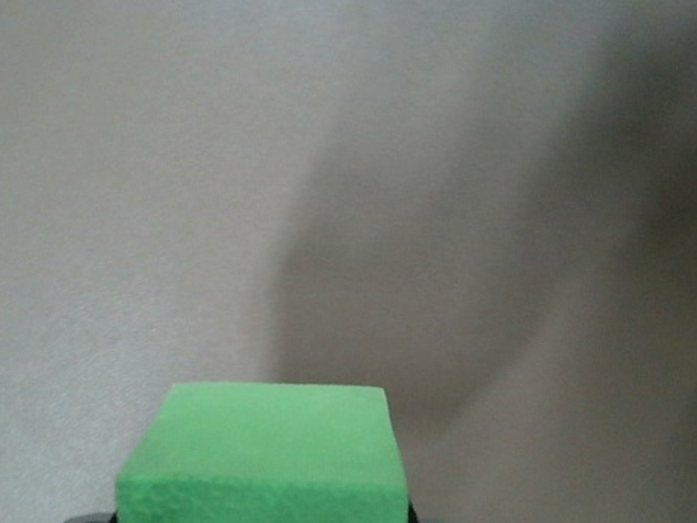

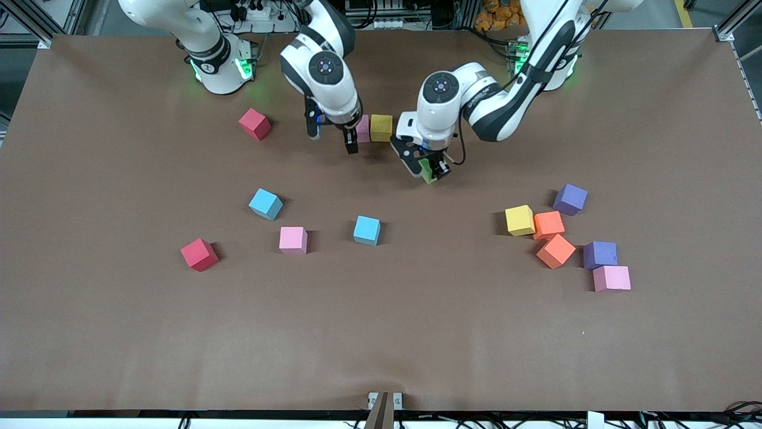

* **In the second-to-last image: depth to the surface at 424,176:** 8.2 inches.
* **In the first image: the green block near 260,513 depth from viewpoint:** 4.4 inches.
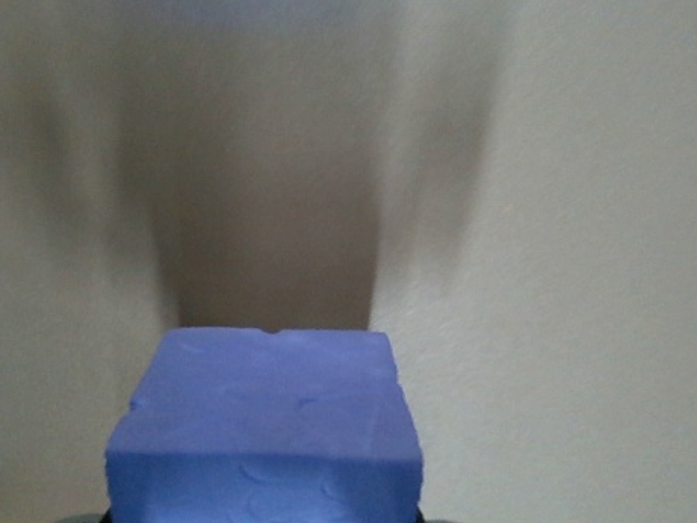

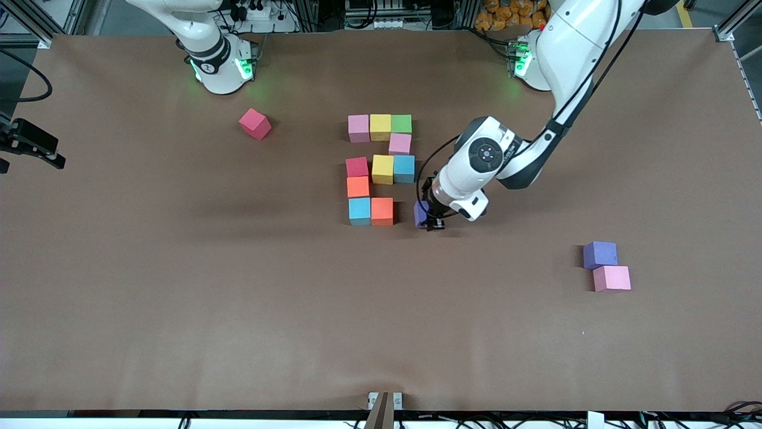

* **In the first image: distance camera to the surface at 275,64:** 7.9 inches.
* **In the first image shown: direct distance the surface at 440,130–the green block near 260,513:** 5.6 inches.
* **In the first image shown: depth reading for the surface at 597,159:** 8.2 inches.
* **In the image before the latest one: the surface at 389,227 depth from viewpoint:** 7.1 inches.
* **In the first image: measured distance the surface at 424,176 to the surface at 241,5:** 3.3 inches.
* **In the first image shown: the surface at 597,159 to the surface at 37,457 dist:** 9.3 inches.
